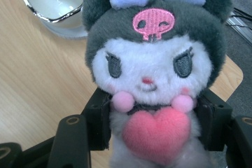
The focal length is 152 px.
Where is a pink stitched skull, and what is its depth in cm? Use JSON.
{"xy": [153, 21], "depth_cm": 6.9}
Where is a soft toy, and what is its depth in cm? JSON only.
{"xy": [153, 76], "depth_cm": 7.4}
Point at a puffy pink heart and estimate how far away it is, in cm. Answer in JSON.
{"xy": [156, 134], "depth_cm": 7.2}
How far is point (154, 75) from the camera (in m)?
0.074
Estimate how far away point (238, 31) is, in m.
1.134
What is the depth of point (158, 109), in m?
0.081
